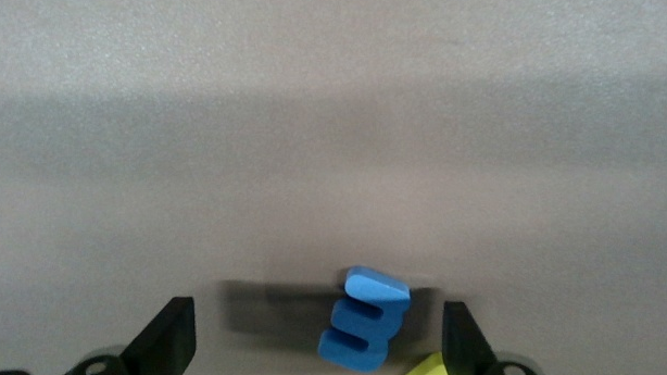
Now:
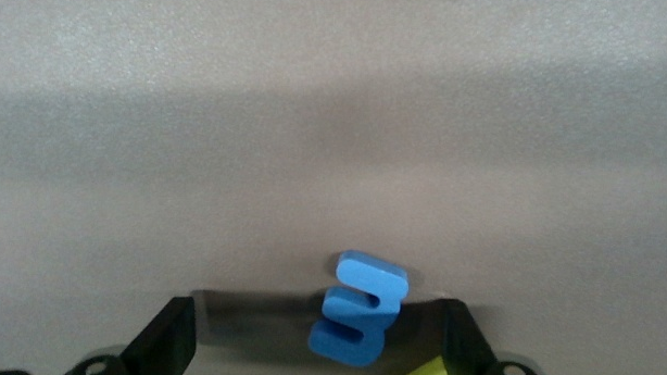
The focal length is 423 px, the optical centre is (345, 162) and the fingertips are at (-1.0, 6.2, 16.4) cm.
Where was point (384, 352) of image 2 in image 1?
[387, 357]
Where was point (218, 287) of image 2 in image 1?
[225, 279]
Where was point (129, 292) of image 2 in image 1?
[134, 284]
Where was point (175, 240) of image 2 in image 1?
[182, 234]
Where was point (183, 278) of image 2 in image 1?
[188, 269]
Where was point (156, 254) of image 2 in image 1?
[163, 247]
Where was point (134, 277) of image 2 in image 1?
[139, 270]
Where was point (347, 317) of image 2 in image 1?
[353, 327]
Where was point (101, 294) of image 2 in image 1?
[105, 285]
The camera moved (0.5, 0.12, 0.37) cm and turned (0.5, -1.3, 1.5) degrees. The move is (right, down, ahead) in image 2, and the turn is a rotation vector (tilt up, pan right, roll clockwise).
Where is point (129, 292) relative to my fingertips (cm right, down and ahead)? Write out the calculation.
Match in image 1: (134, 284)
Lens distortion: small
With the camera's turn undone = (134, 284) rotated by (-0.5, 1.3, -1.5) degrees = (149, 292)
Disparity in x = 149 − 129 = 20 px
Pixels from centre = 149 − 345 = -196 px
Depth = (focal length × move right − pixels from centre × move ahead) ÷ disparity = (423 × 0.5 − (-196) × 0.37) ÷ 20 = (211.5 − (-72.52)) ÷ 20 = 284.02 ÷ 20 = 14.2 cm
Right of the camera = (x − centre x) × depth ÷ focal length = (129 − 345) × 14.2 ÷ 423 = -7.3 cm
Down from the camera = (y − centre y) × depth ÷ focal length = (292 − 162) × 14.2 ÷ 423 = 4.4 cm
Offset = (right, down, depth) − fingertips = (-7.3, 4.4, 14.2) − (-1.0, 6.2, 16.4) = (-6.3, -1.8, -2.2) cm
Between the fingers? no
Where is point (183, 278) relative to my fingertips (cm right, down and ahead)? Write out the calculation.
Match in image 1: (188, 269)
Lens distortion: small
With the camera's turn undone = (188, 269) rotated by (-0.5, 1.3, -1.5) degrees = (201, 276)
Disparity in x = 201 − 183 = 18 px
Pixels from centre = 201 − 345 = -144 px
Depth = (focal length × move right − pixels from centre × move ahead) ÷ disparity = (423 × 0.5 − (-144) × 0.37) ÷ 18 = (211.5 − (-53.28)) ÷ 18 = 264.78 ÷ 18 = 14.7 cm
Right of the camera = (x − centre x) × depth ÷ focal length = (183 − 345) × 14.7 ÷ 423 = -5.6 cm
Down from the camera = (y − centre y) × depth ÷ focal length = (278 − 162) × 14.7 ÷ 423 = 4.0 cm
Offset = (right, down, depth) − fingertips = (-5.6, 4.0, 14.7) − (-1.0, 6.2, 16.4) = (-4.6, -2.2, -1.7) cm
Between the fingers? no
